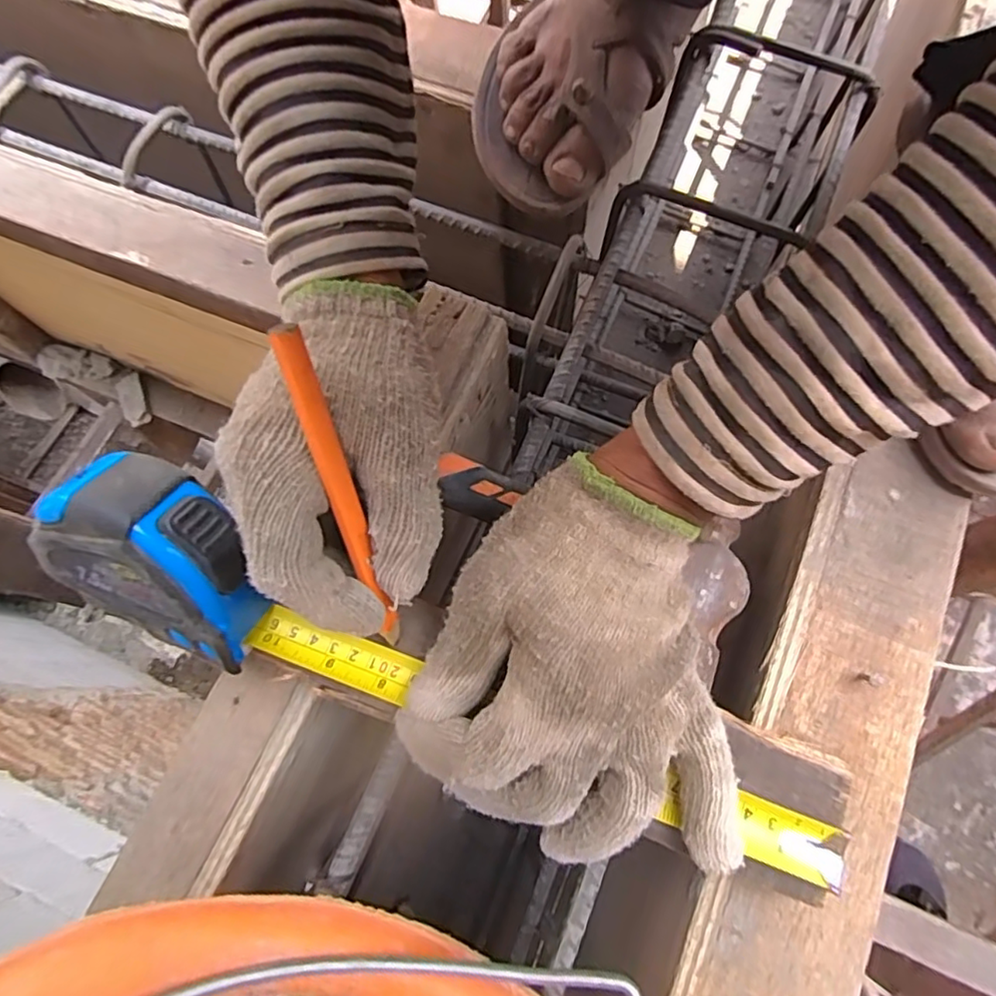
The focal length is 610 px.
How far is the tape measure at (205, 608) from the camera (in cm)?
25.9
